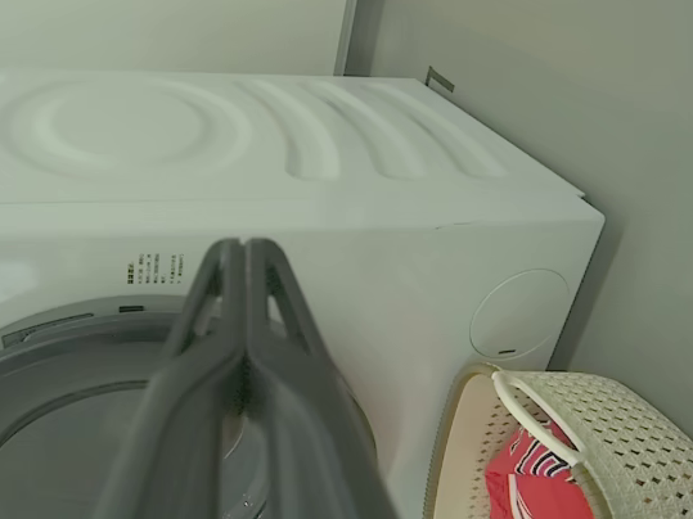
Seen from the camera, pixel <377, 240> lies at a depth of 53.4 cm.
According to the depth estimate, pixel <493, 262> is 57.7 cm from the camera.
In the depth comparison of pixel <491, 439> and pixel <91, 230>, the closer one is pixel <91, 230>.
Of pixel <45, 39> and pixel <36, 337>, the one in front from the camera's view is pixel <36, 337>.
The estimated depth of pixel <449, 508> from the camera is 69.3 cm.
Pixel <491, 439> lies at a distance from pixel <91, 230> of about 42.9 cm.
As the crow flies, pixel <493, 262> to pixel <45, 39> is 74.8 cm.
